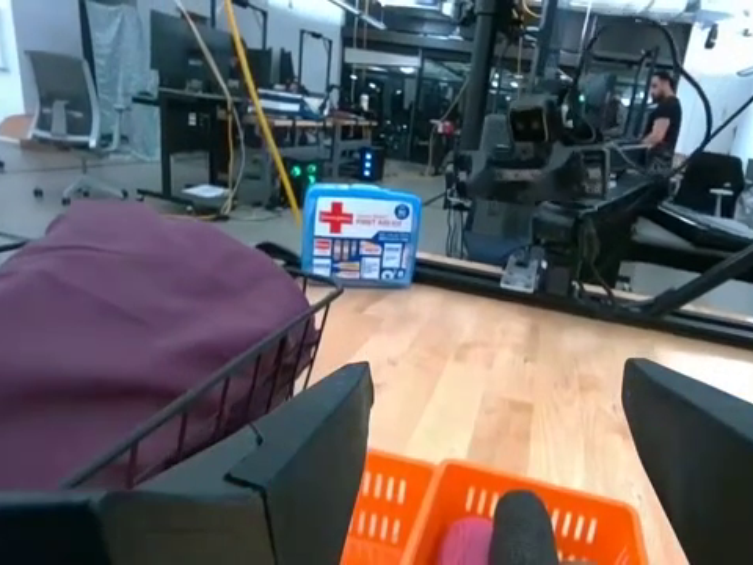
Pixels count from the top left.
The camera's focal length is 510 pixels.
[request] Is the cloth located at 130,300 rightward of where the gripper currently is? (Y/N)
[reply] N
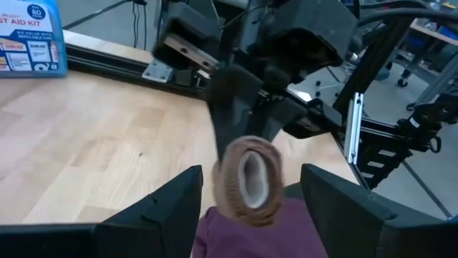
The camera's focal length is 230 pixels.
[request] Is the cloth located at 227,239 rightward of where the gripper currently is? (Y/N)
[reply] N
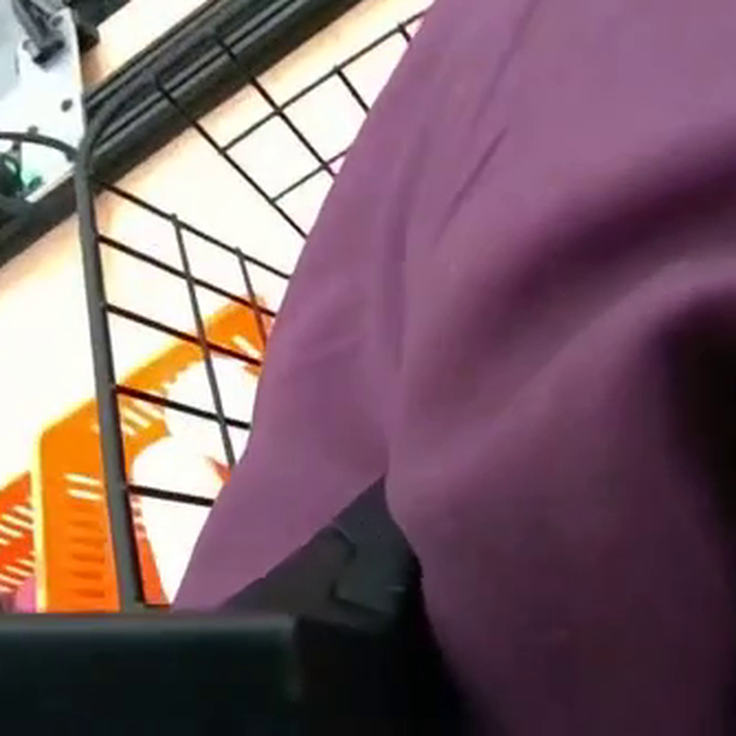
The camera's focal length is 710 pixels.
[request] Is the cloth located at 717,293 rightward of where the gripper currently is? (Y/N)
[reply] Y
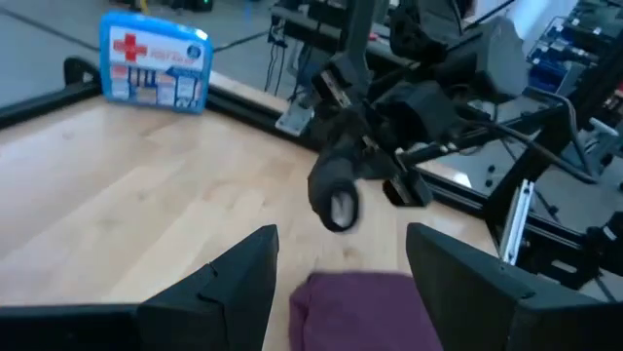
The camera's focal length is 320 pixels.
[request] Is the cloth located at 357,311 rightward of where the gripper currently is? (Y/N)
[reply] Y
